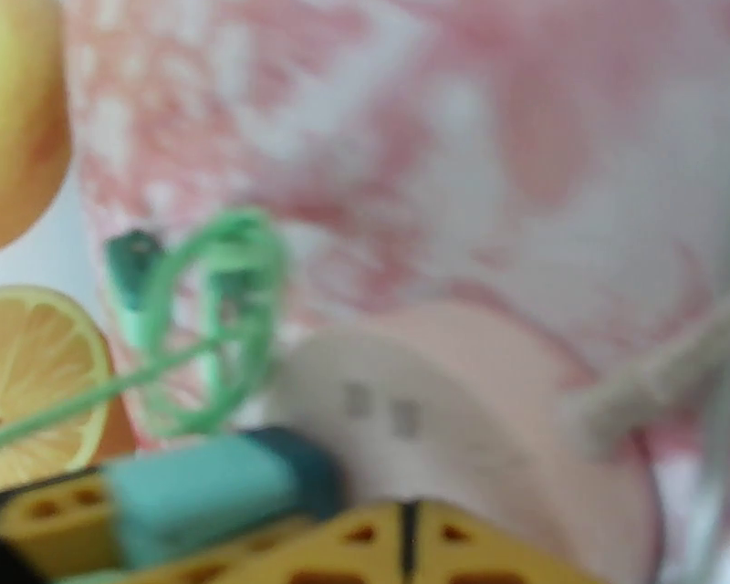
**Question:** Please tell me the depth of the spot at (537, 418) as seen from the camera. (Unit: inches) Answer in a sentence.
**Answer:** The spot at (537, 418) is at a depth of 3.7 inches.

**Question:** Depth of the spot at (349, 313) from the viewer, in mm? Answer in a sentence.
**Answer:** The spot at (349, 313) is at a depth of 170 millimeters.

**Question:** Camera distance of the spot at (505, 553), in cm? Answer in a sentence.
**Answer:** Along the camera's viewing axis, the spot at (505, 553) is 7.3 centimeters out.

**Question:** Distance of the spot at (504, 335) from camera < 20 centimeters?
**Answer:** Yes.

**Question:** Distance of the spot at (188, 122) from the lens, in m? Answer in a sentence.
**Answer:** From the viewpoint of this photo, the spot at (188, 122) is 0.229 meters away.

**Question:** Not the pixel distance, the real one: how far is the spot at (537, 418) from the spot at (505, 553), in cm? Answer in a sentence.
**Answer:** From the spot at (537, 418) to the spot at (505, 553) it is 2.8 centimeters.

